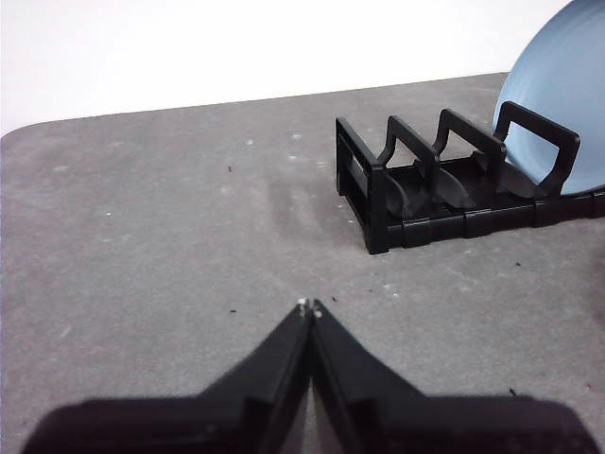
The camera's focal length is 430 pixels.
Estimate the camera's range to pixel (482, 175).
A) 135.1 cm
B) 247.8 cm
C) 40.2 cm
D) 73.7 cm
C
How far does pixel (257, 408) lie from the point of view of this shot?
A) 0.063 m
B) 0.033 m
A
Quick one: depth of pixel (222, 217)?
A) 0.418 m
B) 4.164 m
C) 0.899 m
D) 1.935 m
A
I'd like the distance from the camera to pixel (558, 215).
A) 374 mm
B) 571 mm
A
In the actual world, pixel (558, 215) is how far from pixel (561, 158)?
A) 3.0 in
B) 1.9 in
B
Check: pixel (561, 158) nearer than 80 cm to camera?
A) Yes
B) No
A
